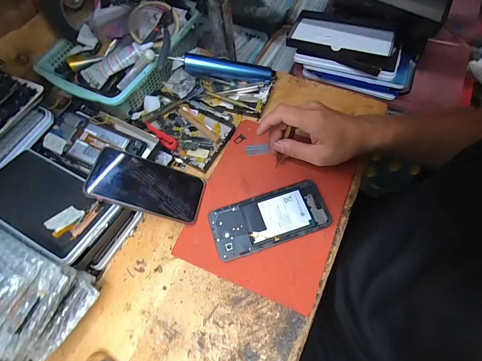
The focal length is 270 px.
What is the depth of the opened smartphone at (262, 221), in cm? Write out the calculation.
Edges: (213, 238), (324, 201)
True span across the line of sight ≈ 16.6 cm
Span in pixels = √((324 - 213)² + (238 - 201)²) = 117 px
Distance from the camera = focal length · true span / span in pixels = 270 · 16.6 / 117 = 38.3 cm
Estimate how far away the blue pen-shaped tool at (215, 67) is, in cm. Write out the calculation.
Edges: (168, 60), (275, 77)
True span across the line of sight ≈ 19.3 cm
Span in pixels = √((275 - 168)² + (77 - 60)²) = 108 px
Distance from the camera = focal length · true span / span in pixels = 270 · 19.3 / 108 = 48.2 cm
